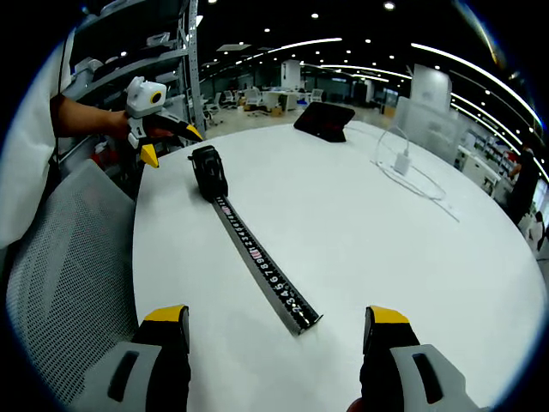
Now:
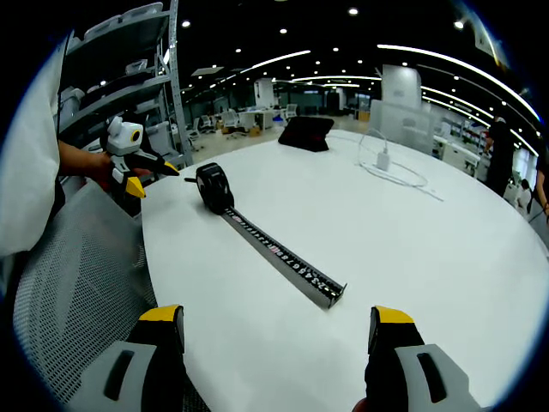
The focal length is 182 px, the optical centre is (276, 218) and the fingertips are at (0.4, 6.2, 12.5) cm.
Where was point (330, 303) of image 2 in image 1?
[300, 331]
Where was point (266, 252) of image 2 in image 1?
[246, 256]
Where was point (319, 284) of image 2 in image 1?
[294, 306]
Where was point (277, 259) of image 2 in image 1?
[256, 267]
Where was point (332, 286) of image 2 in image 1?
[308, 313]
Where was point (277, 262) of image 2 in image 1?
[255, 270]
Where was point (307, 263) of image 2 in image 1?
[286, 279]
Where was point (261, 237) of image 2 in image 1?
[245, 236]
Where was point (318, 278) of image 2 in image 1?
[295, 299]
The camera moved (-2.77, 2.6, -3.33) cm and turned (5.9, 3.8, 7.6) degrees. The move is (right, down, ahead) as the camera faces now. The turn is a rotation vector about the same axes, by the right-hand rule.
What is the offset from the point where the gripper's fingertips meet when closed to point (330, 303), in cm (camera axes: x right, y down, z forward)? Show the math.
In image 1: (300, 331)
Lens distortion: too large to triangulate
Depth ≈ 16.8 cm
Right of the camera ≈ 5.6 cm
Down from the camera ≈ 8.8 cm
From the fingertips = (right, down, depth) - fingertips = (5.6, 8.8, 16.8) - (0.4, 6.2, 12.5) = (5.2, 2.6, 4.3) cm
Would closing now pinch that exact spot? no
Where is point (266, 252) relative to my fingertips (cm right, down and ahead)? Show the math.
In image 1: (246, 256)
Lens distortion: small
Corrected for the turn = (246, 256) rotated by (-5.9, -3.8, -7.6) degrees = (239, 281)
Parallax in y = 281 - 252 = 29 px
Pixels from centre = 281 - 218 = 63 px
Depth = (focal length * move down - pixels from centre * move ahead) / parallax = (182 * 2.6 - 63 * (-3.33)) / 29 = (473.2 - (-209.79)) / 29 = 682.99 / 29 = 23.6 cm
Right of the camera = (x - centre x) * depth / focal length = (266 - 276) * 23.6 / 182 = -1.3 cm
Down from the camera = (y - centre y) * depth / focal length = (252 - 218) * 23.6 / 182 = 4.4 cm
From the fingertips = (right, down, depth) - fingertips = (-1.3, 4.4, 23.6) - (0.4, 6.2, 12.5) = (-1.7, -1.8, 11.1) cm
Would closing now pinch that exact spot? no
